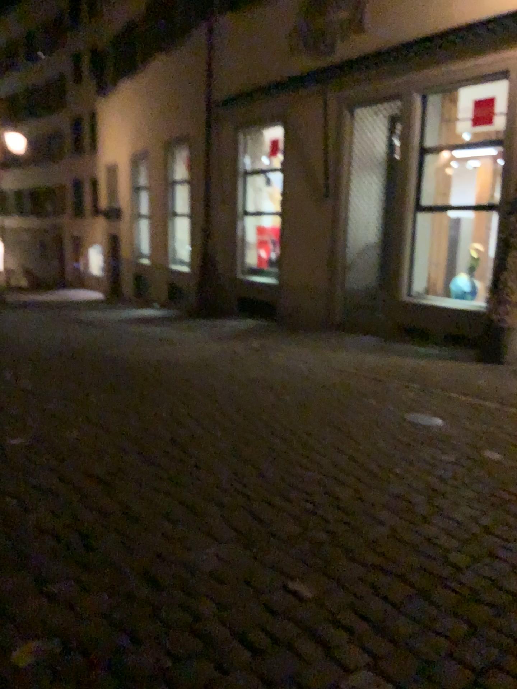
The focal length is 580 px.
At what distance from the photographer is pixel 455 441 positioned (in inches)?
170

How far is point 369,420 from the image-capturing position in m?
4.61

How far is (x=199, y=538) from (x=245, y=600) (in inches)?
19.5

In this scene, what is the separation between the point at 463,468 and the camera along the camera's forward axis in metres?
3.85

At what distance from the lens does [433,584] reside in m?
2.41

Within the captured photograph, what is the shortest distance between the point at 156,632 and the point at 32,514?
114 cm

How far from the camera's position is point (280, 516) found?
294 cm

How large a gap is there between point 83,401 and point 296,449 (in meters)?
1.74

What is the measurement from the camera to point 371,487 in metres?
3.41

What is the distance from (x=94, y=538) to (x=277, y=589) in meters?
0.88

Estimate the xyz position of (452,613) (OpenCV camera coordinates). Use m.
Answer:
(0.75, 1.06, 2.21)

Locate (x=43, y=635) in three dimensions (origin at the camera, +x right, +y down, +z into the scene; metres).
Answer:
(-0.74, 1.03, 2.00)

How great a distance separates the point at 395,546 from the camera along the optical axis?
2.71 metres

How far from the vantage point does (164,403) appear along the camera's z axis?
4.62m

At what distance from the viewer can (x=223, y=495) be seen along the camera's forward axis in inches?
125

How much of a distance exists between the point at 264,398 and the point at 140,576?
263cm

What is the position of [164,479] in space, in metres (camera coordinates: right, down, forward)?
(-0.53, 0.82, 3.32)
